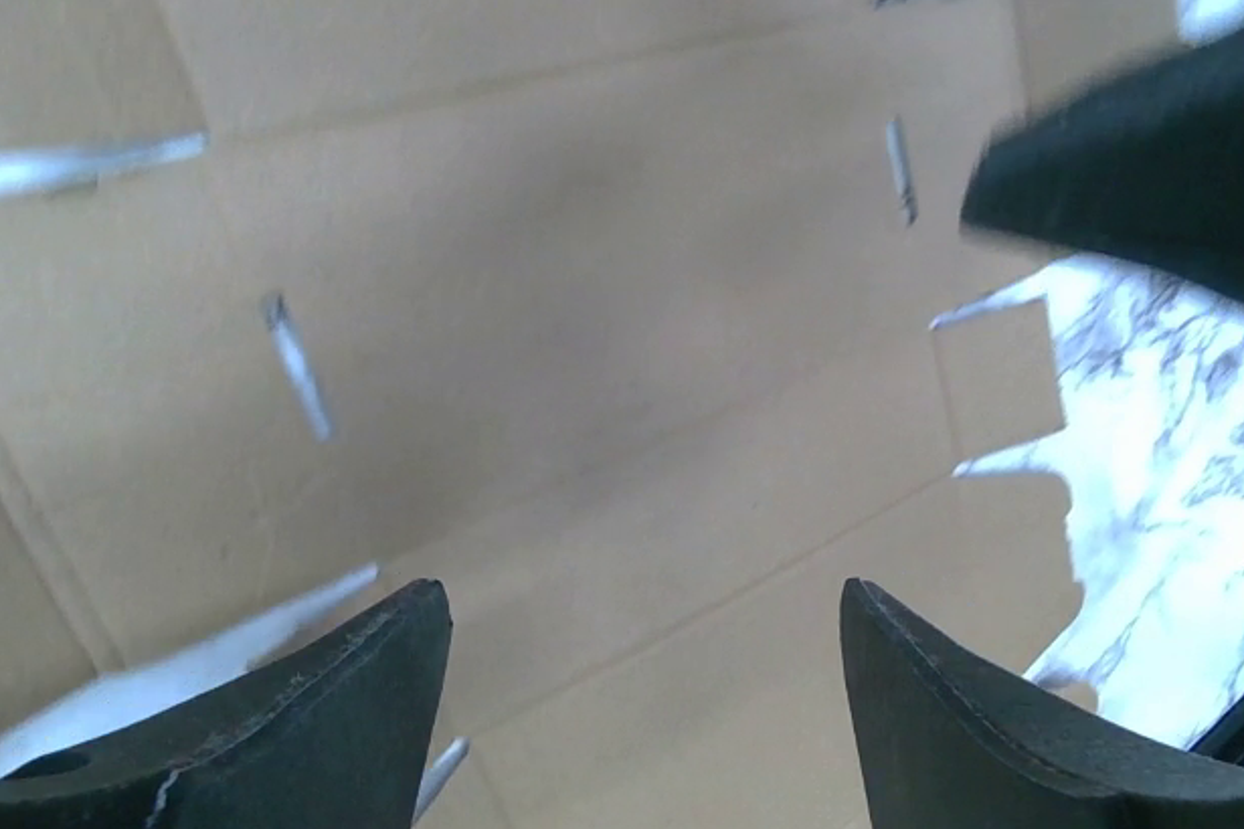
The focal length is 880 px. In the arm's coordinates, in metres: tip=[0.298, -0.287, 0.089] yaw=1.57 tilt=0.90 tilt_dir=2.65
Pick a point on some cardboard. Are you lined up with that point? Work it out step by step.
Cardboard: at (65, 63)
Spot straight below the gripper: (500, 539)
Gap right in the image: about -0.080 m
Gap up in the image: about 0.095 m
Image right, in the arm's axes = (cos(yaw), sin(yaw)) = (cos(1.57), sin(1.57)) = (0.001, 1.000)
Image up, in the arm's axes = (-sin(yaw), cos(yaw)) = (-1.000, 0.001)
Move = gap right * image right + gap up * image up = -0.080 * (0.001, 1.000) + 0.095 * (-1.000, 0.001) = (-0.095, -0.080) m
Goal = tip + move = (0.298, -0.287) + (-0.095, -0.080) = (0.203, -0.367) m
Distance to move = sqrt((-0.095)^2 + (-0.080)^2) = 0.124 m
Lined up (within 0.02 m)? 0.124 >= 0.02, so no
